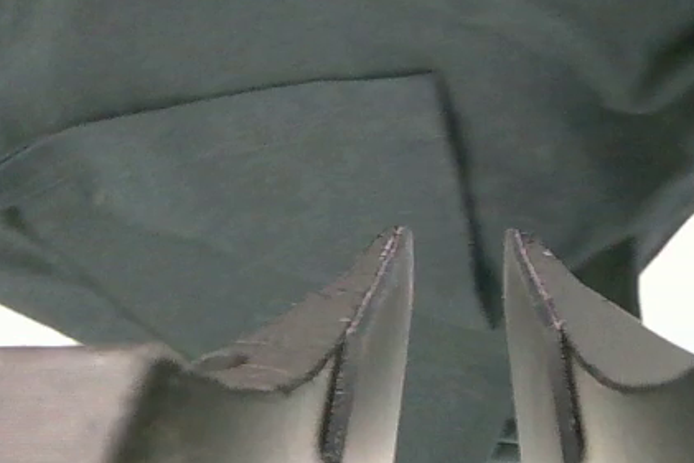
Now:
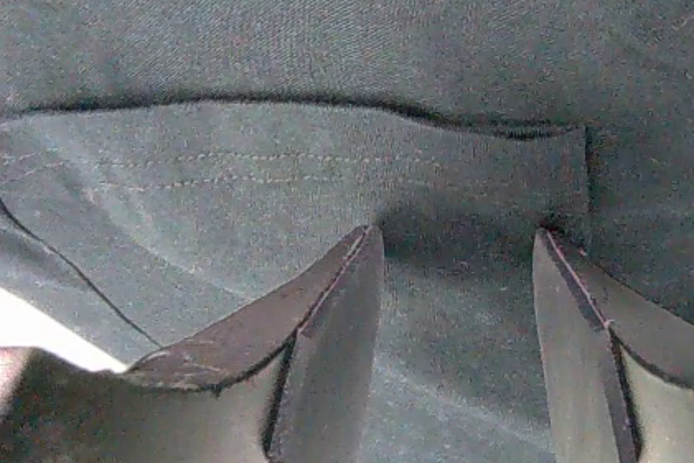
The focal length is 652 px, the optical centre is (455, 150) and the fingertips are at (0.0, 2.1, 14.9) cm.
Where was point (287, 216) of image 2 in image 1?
[260, 176]
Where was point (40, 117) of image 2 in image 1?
[78, 129]
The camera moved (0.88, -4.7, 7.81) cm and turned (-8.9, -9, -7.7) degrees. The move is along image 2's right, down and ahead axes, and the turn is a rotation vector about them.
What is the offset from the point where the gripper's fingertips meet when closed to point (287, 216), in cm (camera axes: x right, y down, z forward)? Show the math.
In image 1: (260, 176)
Lens distortion: small
Without the rotation = (260, 176) rotated by (8.9, 9, 7.7) degrees = (371, 56)
Parallax in y = 56 - 216 = -160 px
Pixels from centre = 56 - 150 = -94 px
Depth = (focal length · move down - pixels from centre · move ahead) / parallax = (652 · (-4.7) - (-94) · 7.81) / (-160) = (-3064.4 - (-734.14)) / (-160) = -2330.26 / (-160) = 14.6 cm
Right of the camera = (x - centre x) · depth / focal length = (287 - 455) · 14.6 / 652 = -3.8 cm
Down from the camera = (y - centre y) · depth / focal length = (216 - 150) · 14.6 / 652 = 1.5 cm
Offset = (right, down, depth) - fingertips = (-3.8, 1.5, 14.6) - (0.0, 2.1, 14.9) = (-3.8, -0.6, -0.3) cm
Between the fingers? maybe
